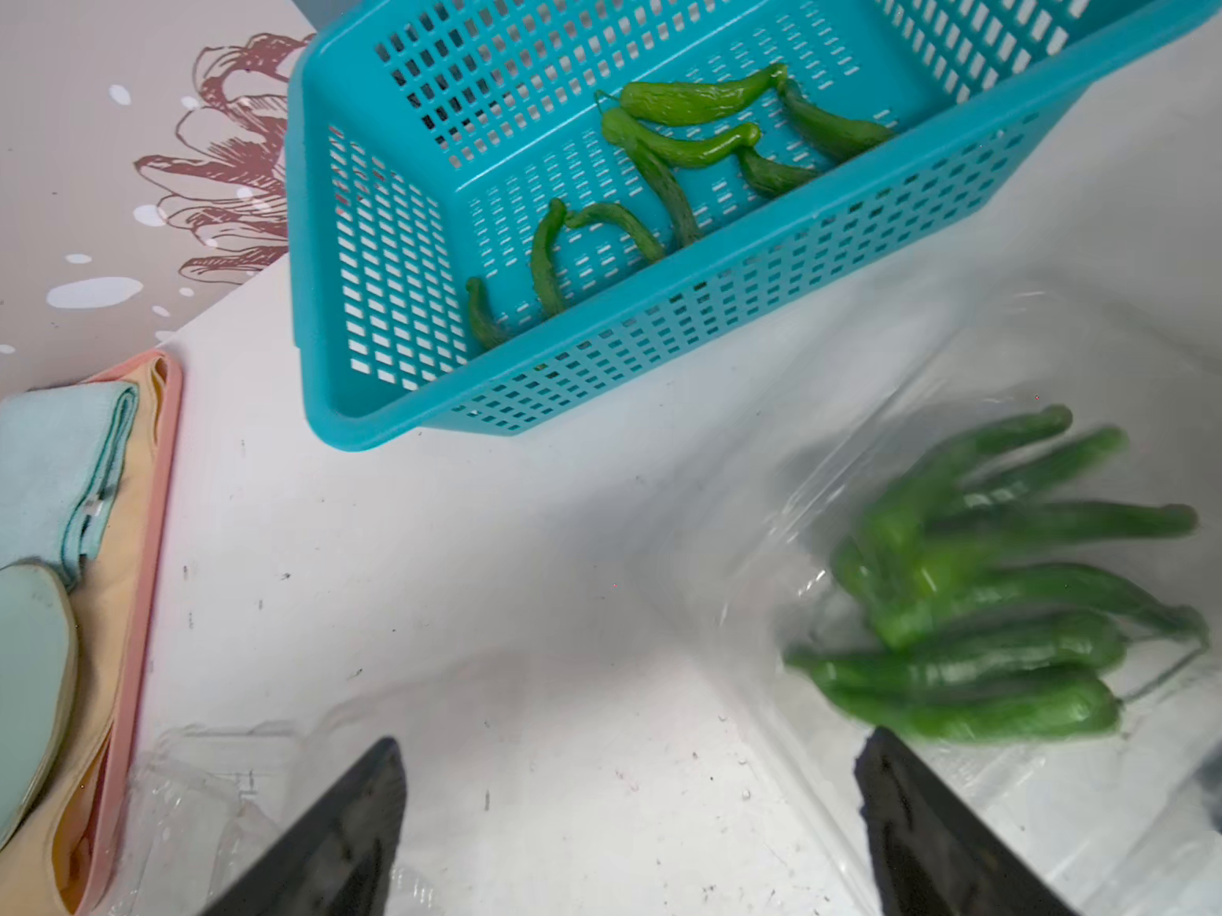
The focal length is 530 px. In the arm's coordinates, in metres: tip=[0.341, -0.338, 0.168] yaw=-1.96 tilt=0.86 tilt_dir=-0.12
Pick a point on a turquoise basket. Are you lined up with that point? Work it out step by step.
Turquoise basket: pixel (443, 115)
Going straight down, the gripper lands at: (725, 705)
Gap right in the picture: about -0.154 m
Gap up in the picture: about 0.336 m
Picture right, in the arm's axes = (cos(yaw), sin(yaw)) = (cos(-1.96), sin(-1.96)) = (-0.379, -0.925)
Picture up, in the arm's axes = (-sin(yaw), cos(yaw)) = (0.925, -0.379)
Move = gap right * picture right + gap up * picture up = -0.154 * (-0.379, -0.925) + 0.336 * (0.925, -0.379) = (0.369, 0.015) m
Goal = tip + move = (0.341, -0.338) + (0.369, 0.015) = (0.710, -0.323) m
Length of the move = sqrt(0.369^2 + 0.015^2) = 0.369 m
Lined up (within 0.02 m)? 0.369 >= 0.02, so no
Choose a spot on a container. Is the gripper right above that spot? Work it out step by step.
Container: pixel (1087, 803)
Going straight down, the gripper lands at: (725, 705)
Gap right in the picture: about 0.124 m
Gap up in the picture: about -0.029 m
Picture right, in the arm's axes = (cos(yaw), sin(yaw)) = (cos(-1.96), sin(-1.96)) = (-0.379, -0.925)
Picture up, in the arm's axes = (-sin(yaw), cos(yaw)) = (0.925, -0.379)
Move = gap right * picture right + gap up * picture up = 0.124 * (-0.379, -0.925) + (-0.029) * (0.925, -0.379) = (-0.074, -0.104) m
Goal = tip + move = (0.341, -0.338) + (-0.074, -0.104) = (0.267, -0.442) m
Length of the move = sqrt((-0.074)^2 + (-0.104)^2) = 0.128 m
Lined up (within 0.02 m)? 0.128 >= 0.02, so no
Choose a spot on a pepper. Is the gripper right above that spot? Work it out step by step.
Pepper: pixel (668, 103)
Going straight down, the gripper lands at: (725, 705)
Gap right in the picture: about -0.007 m
Gap up in the picture: about 0.310 m
Picture right, in the arm's axes = (cos(yaw), sin(yaw)) = (cos(-1.96), sin(-1.96)) = (-0.379, -0.925)
Picture up, in the arm's axes = (-sin(yaw), cos(yaw)) = (0.925, -0.379)
Move = gap right * picture right + gap up * picture up = -0.007 * (-0.379, -0.925) + 0.310 * (0.925, -0.379) = (0.289, -0.111) m
Goal = tip + move = (0.341, -0.338) + (0.289, -0.111) = (0.630, -0.449) m
Length of the move = sqrt(0.289^2 + (-0.111)^2) = 0.310 m
Lined up (within 0.02 m)? 0.310 >= 0.02, so no
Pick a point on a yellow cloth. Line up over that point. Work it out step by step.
Yellow cloth: pixel (23, 892)
Going straight down, the gripper lands at: (725, 705)
Gap right in the picture: about -0.413 m
Gap up in the picture: about -0.099 m
Picture right, in the arm's axes = (cos(yaw), sin(yaw)) = (cos(-1.96), sin(-1.96)) = (-0.379, -0.925)
Picture up, in the arm's axes = (-sin(yaw), cos(yaw)) = (0.925, -0.379)
Move = gap right * picture right + gap up * picture up = -0.413 * (-0.379, -0.925) + (-0.099) * (0.925, -0.379) = (0.065, 0.420) m
Goal = tip + move = (0.341, -0.338) + (0.065, 0.420) = (0.406, 0.082) m
Length of the move = sqrt(0.065^2 + 0.420^2) = 0.425 m
Lined up before moving (within 0.02 m)? 0.425 >= 0.02, so no
